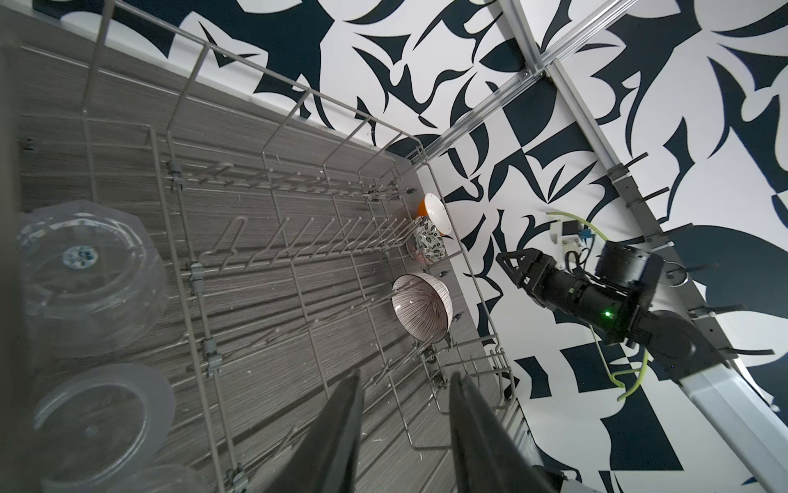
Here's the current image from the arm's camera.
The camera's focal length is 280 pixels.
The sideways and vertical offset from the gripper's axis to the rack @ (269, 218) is 20 cm to the left and 7 cm down.
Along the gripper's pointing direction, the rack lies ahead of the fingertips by 32 cm.
